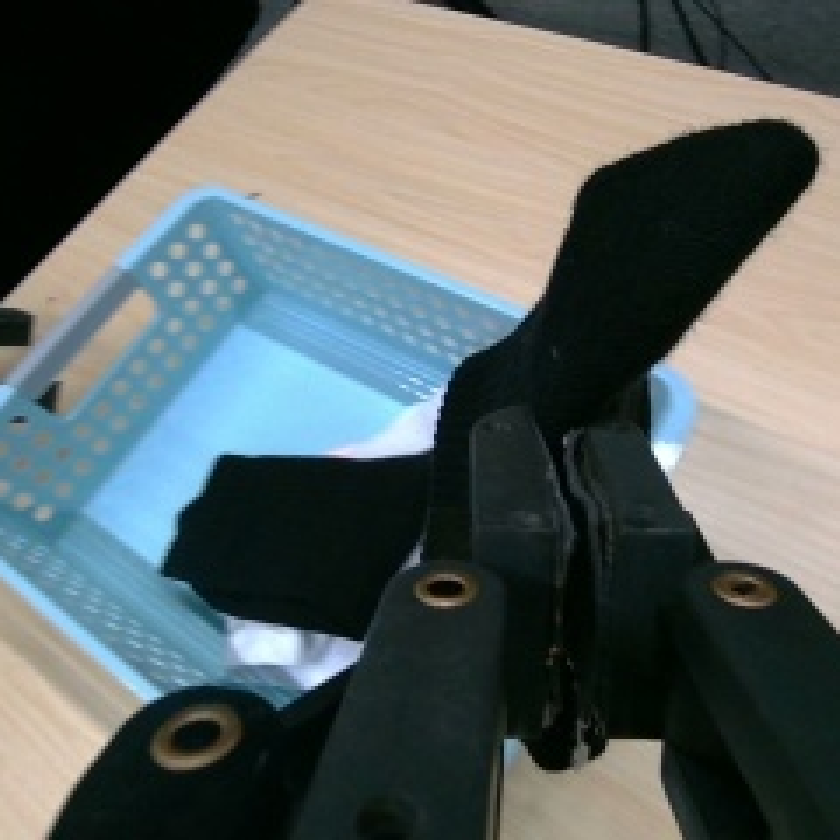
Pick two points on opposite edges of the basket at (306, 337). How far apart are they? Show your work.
Real span ≈ 21.0 cm
Edge pixels: (74, 640), (321, 228)
Apparent span = √((321 − 74)² + (640 − 228)²) = 480 px
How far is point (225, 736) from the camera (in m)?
0.057
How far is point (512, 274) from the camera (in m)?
0.445
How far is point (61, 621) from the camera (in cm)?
29.5
